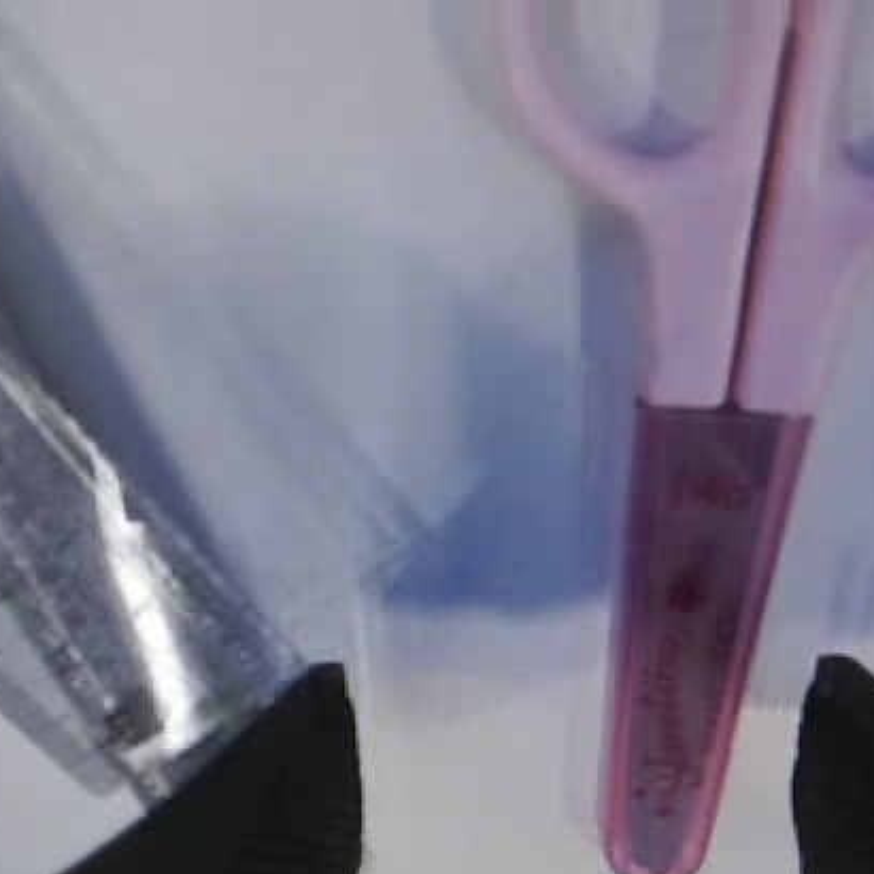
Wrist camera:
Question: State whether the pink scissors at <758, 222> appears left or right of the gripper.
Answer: Right.

